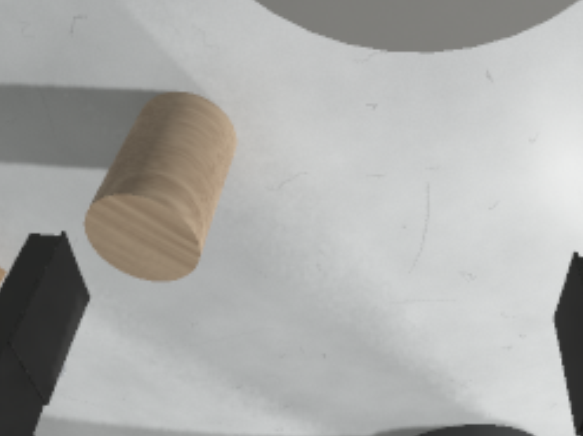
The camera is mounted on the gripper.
### How much farther than the cylinder near x=164, y=187 is pixel x=267, y=298 from the camera? [cm] Leave out the unit.
10.2

### How much farther than pixel x=305, y=48 is pixel x=251, y=430 from the camera? [cm] Leave out the unit.
18.0

### How much farther than pixel x=76, y=41 is pixel x=303, y=298 from the camera? [cm] Leave out the unit.
7.4

### Pixel x=230, y=41 — depth? [cm] Leave out the unit.
20.6

### Pixel x=579, y=404 — depth? [cm] Leave out the unit.
10.6

### distance pixel x=305, y=48 and the cylinder near x=164, y=187
[cm] Leave out the unit.
6.2

### Could you work out the distance between pixel x=579, y=404 and pixel x=251, y=430? [cm] Leave out the unit.
30.2

